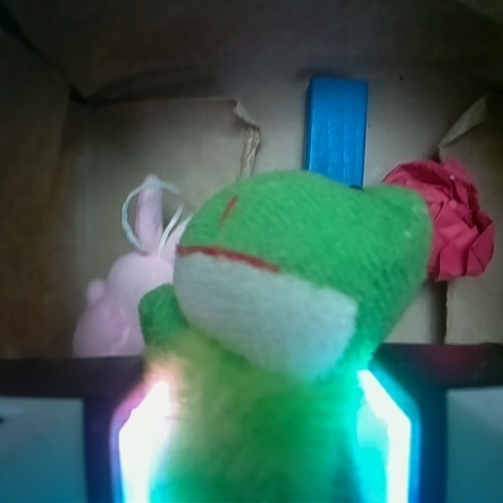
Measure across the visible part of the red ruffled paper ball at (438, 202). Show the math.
Actual size ≈ 5.9 cm
Edge pixels: (418, 161), (475, 276)
Apparent size = √((475 − 418)² + (276 − 161)²) = 128 px
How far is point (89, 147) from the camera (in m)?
0.201
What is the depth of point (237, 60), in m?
0.185
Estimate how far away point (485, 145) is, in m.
0.181
